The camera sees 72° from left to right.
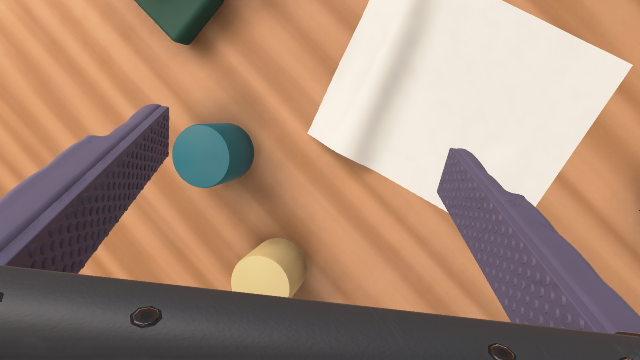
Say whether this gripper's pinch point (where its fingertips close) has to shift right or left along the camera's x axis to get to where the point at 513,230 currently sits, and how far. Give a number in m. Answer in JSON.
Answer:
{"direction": "right", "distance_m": 0.067}

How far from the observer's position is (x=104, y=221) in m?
0.14

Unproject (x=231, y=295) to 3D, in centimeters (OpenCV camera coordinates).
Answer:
(-1.5, 2.0, 7.7)

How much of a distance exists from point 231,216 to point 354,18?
8.05 inches

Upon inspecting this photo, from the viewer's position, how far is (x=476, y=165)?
190 mm

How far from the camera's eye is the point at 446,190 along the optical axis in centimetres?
20.5

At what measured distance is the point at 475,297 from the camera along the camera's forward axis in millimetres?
369

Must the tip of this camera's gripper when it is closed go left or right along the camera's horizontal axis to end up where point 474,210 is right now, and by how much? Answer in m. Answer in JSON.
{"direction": "right", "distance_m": 0.065}

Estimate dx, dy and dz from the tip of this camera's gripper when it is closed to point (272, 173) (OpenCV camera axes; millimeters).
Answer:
(-37, 8, 187)

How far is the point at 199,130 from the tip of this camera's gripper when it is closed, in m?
0.17

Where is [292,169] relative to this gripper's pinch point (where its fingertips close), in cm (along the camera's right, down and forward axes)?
(-1.9, 0.4, 18.2)

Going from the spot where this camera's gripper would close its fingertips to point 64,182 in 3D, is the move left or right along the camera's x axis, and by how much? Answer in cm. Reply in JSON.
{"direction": "left", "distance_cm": 6.5}

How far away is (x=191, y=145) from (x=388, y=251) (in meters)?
0.19

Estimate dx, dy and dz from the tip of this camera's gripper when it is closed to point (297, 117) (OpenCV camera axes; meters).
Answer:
(-0.015, -0.040, 0.175)

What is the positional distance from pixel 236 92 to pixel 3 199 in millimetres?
293

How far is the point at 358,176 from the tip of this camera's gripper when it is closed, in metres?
0.17

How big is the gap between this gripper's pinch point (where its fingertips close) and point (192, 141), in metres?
0.17

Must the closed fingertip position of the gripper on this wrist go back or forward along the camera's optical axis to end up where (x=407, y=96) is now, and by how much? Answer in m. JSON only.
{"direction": "forward", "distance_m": 0.150}

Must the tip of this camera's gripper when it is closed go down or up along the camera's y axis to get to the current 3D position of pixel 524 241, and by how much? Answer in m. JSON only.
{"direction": "down", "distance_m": 0.032}

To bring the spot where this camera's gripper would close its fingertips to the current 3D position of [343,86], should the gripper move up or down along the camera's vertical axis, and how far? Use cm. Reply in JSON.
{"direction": "up", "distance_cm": 6.4}
